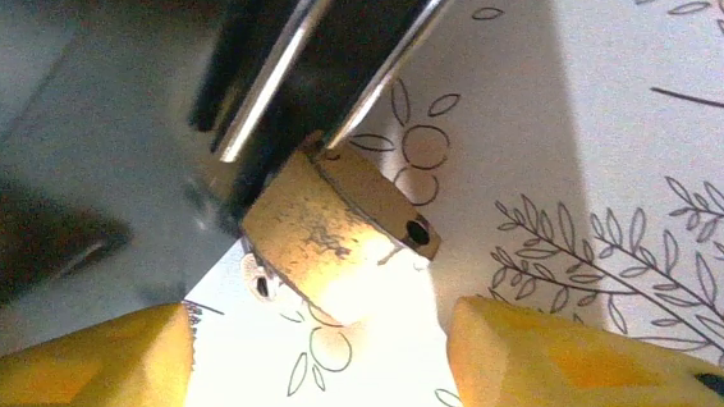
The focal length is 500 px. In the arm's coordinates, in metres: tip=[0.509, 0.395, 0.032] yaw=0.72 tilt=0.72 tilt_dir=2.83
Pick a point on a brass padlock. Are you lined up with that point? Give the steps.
Brass padlock: at (329, 225)
Going straight down, the gripper lands at: (326, 326)
Offset right in the picture ≈ 0.004 m
Offset up in the picture ≈ 0.019 m
Picture right, in the arm's axes = (cos(yaw), sin(yaw)) = (cos(0.72), sin(0.72)) = (0.752, 0.659)
Picture up, in the arm's axes = (-sin(yaw), cos(yaw)) = (-0.659, 0.752)
Move = offset right × picture right + offset up × picture up = 0.004 × (0.752, 0.659) + 0.019 × (-0.659, 0.752) = (-0.010, 0.017) m
New position = tip + move = (0.509, 0.395) + (-0.010, 0.017) = (0.499, 0.412) m
Length of the move = √((-0.010)² + 0.017²) = 0.01972 m
Lined up (within 0.02 m)? 0.01972 < 0.02, so yes
